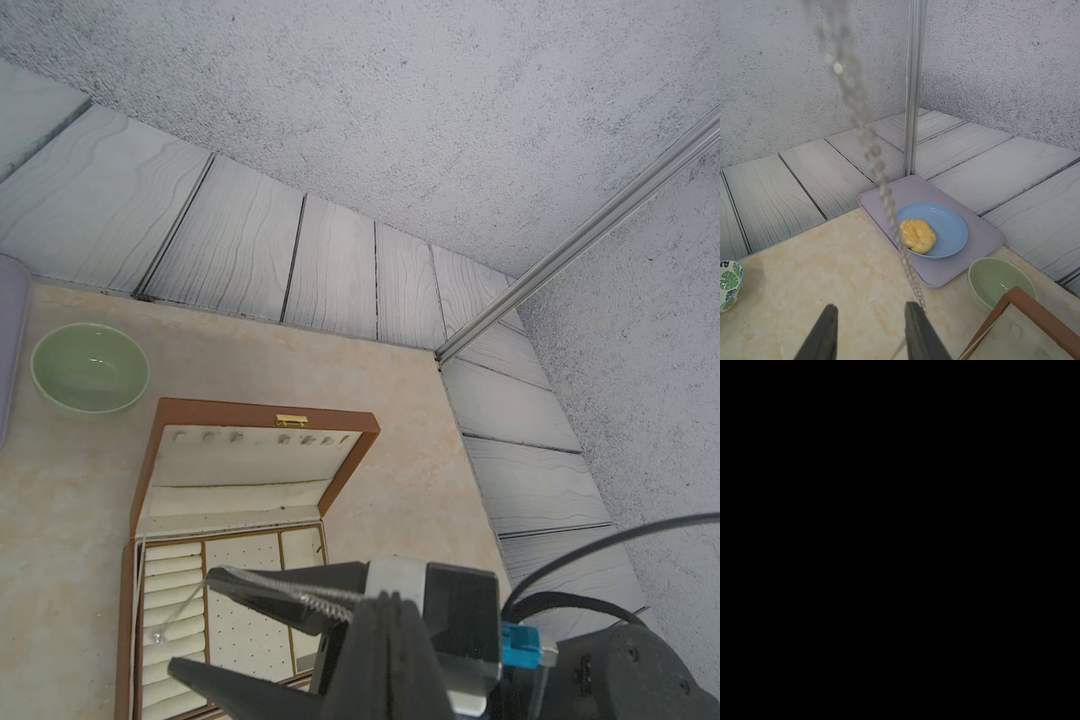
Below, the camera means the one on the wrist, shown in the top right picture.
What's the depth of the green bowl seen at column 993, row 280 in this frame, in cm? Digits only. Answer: 44.3
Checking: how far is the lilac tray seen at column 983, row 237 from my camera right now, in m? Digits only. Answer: 0.550
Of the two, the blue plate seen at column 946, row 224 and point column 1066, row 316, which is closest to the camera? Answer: point column 1066, row 316
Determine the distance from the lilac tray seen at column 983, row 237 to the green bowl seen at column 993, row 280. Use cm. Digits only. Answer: 12.3
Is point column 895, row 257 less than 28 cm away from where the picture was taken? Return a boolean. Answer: False
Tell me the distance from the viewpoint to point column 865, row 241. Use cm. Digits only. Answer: 52.3
